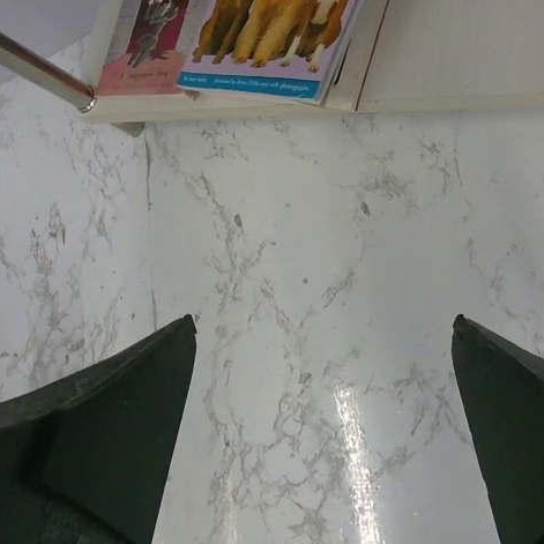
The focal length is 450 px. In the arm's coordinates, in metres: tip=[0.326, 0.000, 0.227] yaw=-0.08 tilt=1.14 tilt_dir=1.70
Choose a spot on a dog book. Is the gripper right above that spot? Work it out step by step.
Dog book: at (267, 42)
Spot straight below the gripper: (440, 353)
Error right in the picture ≈ -0.086 m
Error up in the picture ≈ 0.213 m
Picture right, in the arm's axes = (cos(yaw), sin(yaw)) = (cos(-0.08), sin(-0.08)) = (0.997, -0.080)
Picture up, in the arm's axes = (-sin(yaw), cos(yaw)) = (0.080, 0.997)
Move = error right * picture right + error up * picture up = -0.086 * (0.997, -0.080) + 0.213 * (0.080, 0.997) = (-0.069, 0.219) m
New position = tip + move = (0.326, 0.000) + (-0.069, 0.219) = (0.257, 0.219) m
Distance to move = sqrt((-0.069)^2 + 0.219^2) = 0.230 m
Lined up (within 0.02 m)? 0.230 >= 0.02, so no
